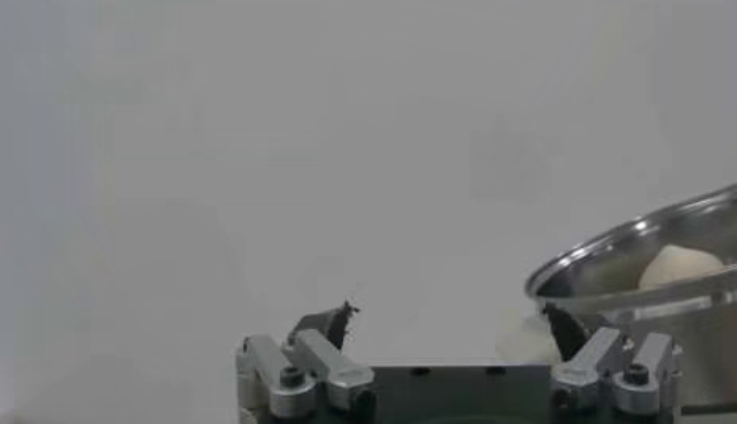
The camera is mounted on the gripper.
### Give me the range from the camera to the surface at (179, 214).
70.2cm

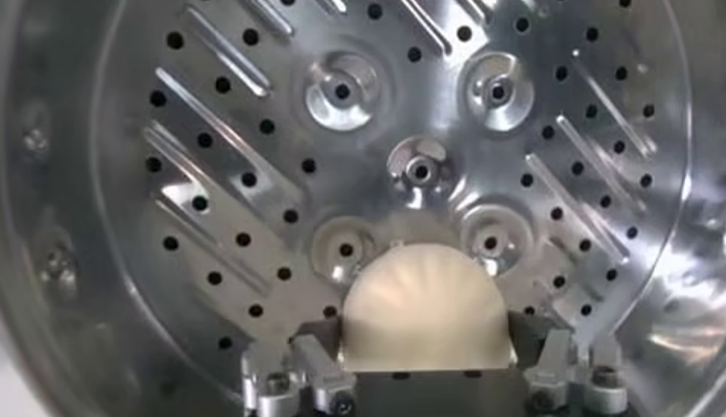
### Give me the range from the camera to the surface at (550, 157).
23.9cm

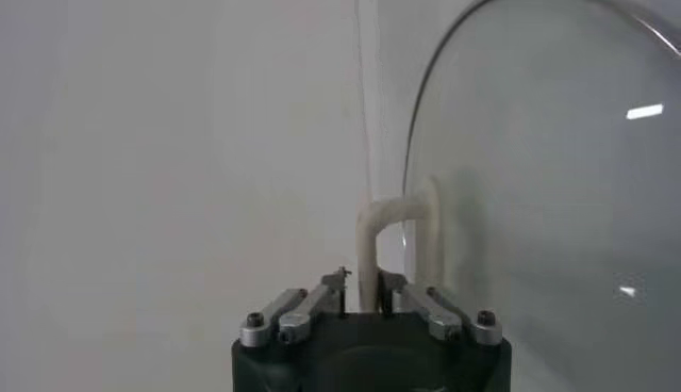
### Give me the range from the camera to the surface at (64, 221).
50.8cm

